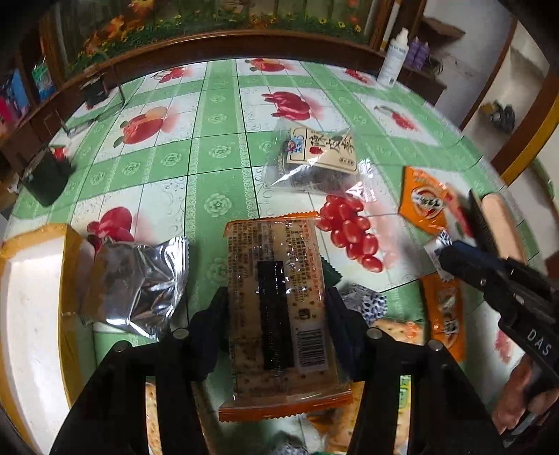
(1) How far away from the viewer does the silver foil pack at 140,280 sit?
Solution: 11.3 centimeters.
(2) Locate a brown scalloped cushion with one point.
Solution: Not found.
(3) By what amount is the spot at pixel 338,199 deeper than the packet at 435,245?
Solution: 6.4 centimeters.
